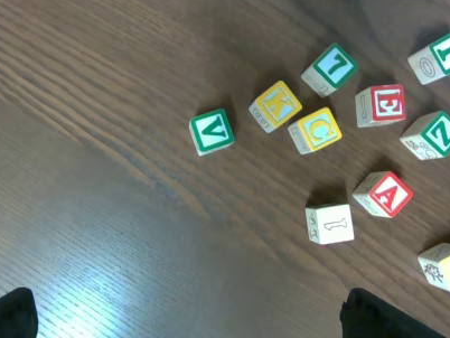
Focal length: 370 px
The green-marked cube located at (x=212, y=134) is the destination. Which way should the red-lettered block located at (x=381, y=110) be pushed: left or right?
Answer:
Left
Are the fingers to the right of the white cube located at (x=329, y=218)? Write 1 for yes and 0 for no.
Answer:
0
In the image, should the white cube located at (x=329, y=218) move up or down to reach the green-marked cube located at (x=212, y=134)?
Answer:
Up
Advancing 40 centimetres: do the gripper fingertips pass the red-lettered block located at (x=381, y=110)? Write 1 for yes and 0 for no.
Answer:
1
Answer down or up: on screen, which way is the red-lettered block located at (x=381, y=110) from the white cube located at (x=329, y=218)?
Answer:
Up
